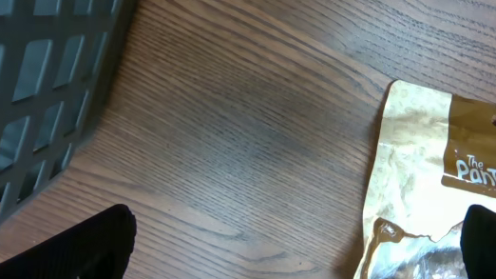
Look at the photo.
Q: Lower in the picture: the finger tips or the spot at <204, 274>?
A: the spot at <204, 274>
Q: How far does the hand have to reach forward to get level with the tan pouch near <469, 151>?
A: about 10 centimeters
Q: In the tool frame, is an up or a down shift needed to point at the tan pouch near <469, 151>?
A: down
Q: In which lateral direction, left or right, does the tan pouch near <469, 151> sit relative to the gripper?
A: right
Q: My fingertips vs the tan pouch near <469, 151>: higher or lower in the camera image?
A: lower
